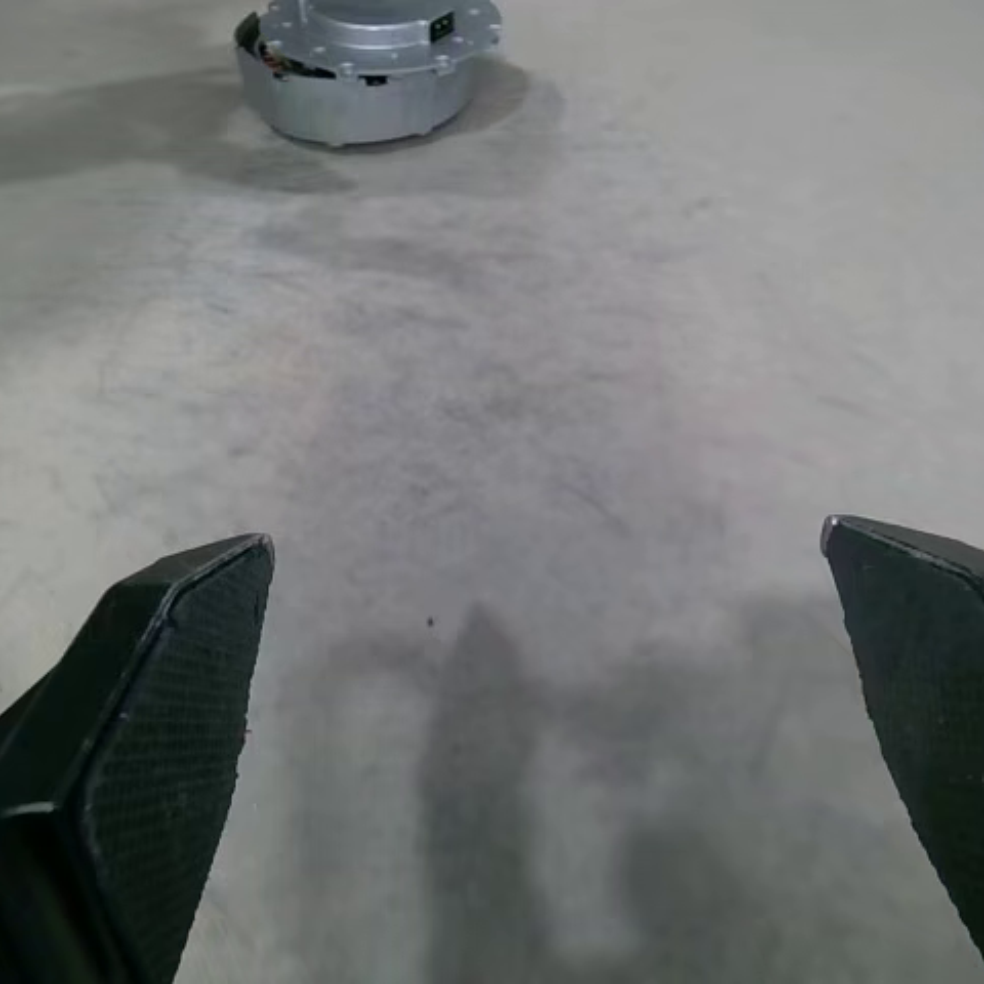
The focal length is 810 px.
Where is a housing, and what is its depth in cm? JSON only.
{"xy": [372, 62], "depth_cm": 28.1}
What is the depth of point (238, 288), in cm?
24.0
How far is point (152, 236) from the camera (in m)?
0.26
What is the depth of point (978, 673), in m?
0.07
